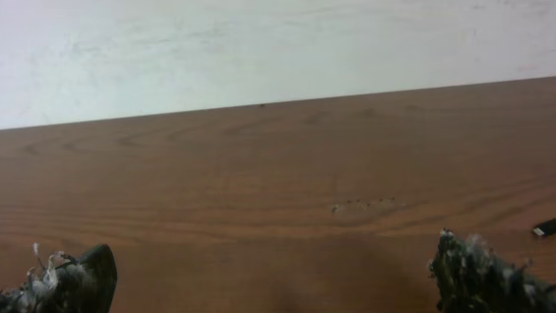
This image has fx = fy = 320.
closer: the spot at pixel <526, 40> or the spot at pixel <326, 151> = the spot at pixel <326, 151>
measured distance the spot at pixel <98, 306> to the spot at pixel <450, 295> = 9.7 centimeters
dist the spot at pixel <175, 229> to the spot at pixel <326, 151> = 22.4 centimeters
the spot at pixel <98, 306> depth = 8.4 centimeters
